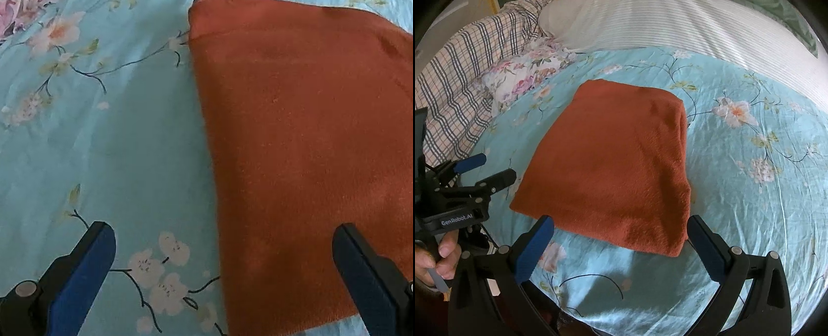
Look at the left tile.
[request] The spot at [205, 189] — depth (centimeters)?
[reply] 23 centimeters
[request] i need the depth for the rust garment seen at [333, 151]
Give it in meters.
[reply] 0.19 meters
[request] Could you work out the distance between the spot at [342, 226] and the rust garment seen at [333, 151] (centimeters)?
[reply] 9 centimeters
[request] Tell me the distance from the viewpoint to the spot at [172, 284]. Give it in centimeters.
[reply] 19 centimeters
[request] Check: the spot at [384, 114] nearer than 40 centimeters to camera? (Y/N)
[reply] Y
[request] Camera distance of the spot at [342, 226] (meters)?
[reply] 0.11 meters
